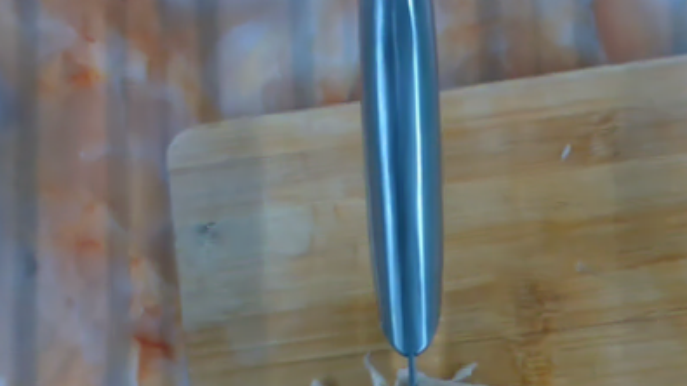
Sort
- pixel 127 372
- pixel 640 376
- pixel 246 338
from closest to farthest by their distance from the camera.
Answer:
1. pixel 640 376
2. pixel 246 338
3. pixel 127 372

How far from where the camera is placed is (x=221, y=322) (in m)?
0.312

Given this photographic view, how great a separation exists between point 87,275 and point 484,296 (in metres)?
0.166

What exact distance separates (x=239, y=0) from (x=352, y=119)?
7.8 centimetres

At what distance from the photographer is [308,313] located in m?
0.307

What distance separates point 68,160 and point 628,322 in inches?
9.46

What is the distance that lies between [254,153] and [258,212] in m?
0.024

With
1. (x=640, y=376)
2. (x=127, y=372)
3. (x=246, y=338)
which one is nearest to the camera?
(x=640, y=376)

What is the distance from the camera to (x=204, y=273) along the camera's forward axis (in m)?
0.316

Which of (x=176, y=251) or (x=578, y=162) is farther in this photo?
(x=176, y=251)

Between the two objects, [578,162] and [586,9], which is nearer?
[578,162]

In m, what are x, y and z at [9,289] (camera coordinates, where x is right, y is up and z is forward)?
(-0.139, -0.041, 0.346)

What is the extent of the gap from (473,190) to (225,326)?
111 millimetres

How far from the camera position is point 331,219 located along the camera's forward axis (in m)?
0.311

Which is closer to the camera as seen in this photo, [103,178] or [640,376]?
[640,376]

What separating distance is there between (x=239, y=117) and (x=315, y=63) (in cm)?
4.0

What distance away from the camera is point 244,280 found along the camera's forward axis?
313 mm

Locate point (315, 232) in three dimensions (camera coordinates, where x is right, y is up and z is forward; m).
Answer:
(-0.011, -0.015, 0.311)

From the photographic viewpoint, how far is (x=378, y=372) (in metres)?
0.299

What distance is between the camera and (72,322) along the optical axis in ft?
1.113

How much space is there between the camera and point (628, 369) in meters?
0.284

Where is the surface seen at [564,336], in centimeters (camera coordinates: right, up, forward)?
(8.4, -5.4, 29.0)

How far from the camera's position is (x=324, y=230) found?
0.310m
